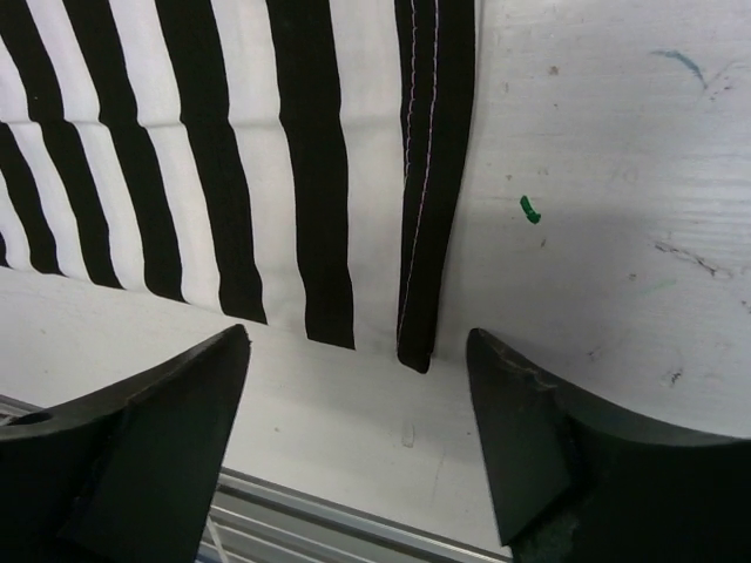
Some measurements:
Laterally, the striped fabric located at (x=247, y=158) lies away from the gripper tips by 3.7 cm left.
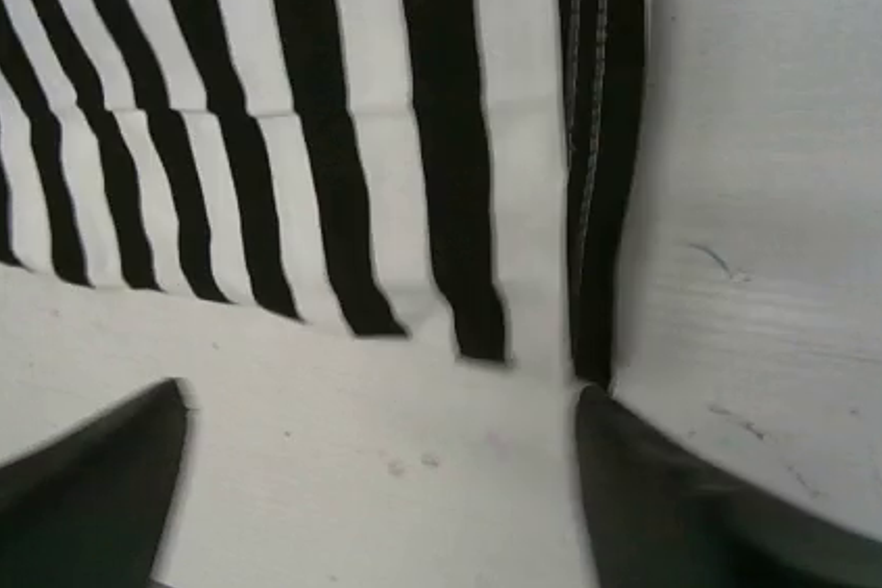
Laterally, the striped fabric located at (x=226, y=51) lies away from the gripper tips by 5.5 cm left.
